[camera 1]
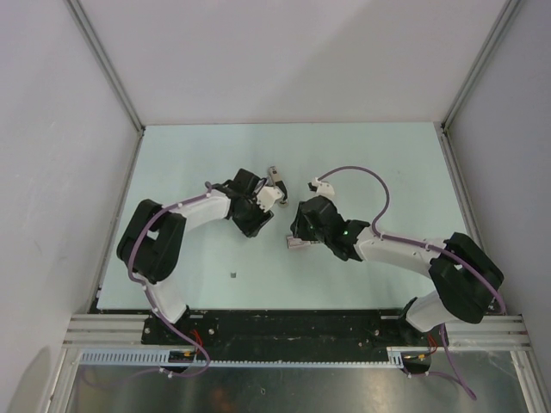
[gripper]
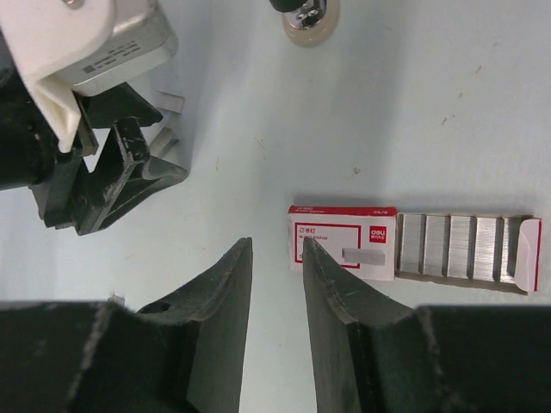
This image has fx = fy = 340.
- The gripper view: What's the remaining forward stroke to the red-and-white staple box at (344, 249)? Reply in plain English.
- The fingertips would come level with the red-and-white staple box at (344, 249) after a forward move of 0.029 meters.
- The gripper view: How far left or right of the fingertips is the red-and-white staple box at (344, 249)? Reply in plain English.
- I need to move sideways to line up with the red-and-white staple box at (344, 249), and the move is 0.041 meters to the right.
